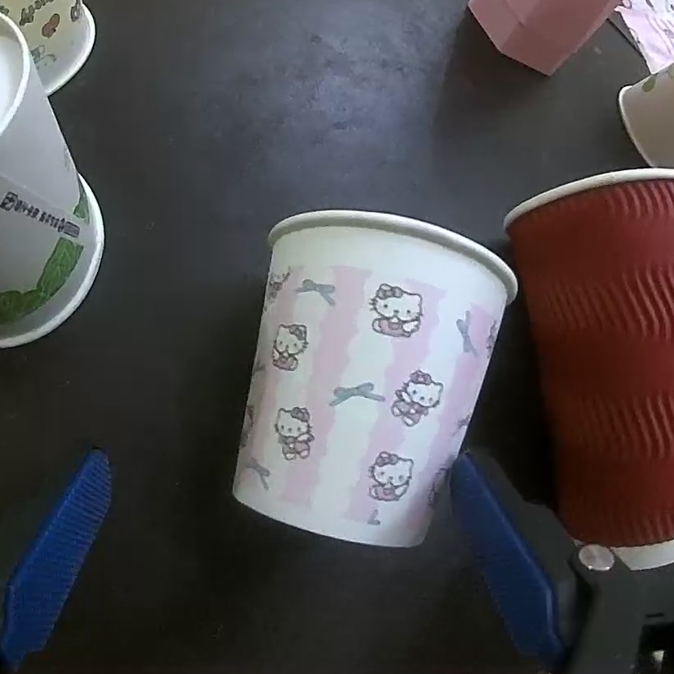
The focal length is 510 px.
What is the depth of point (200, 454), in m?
0.15
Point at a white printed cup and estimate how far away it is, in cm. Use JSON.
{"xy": [382, 312], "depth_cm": 10.5}
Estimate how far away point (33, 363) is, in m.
0.14
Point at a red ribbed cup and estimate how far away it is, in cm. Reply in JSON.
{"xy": [615, 264], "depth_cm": 13.3}
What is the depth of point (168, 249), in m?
0.16
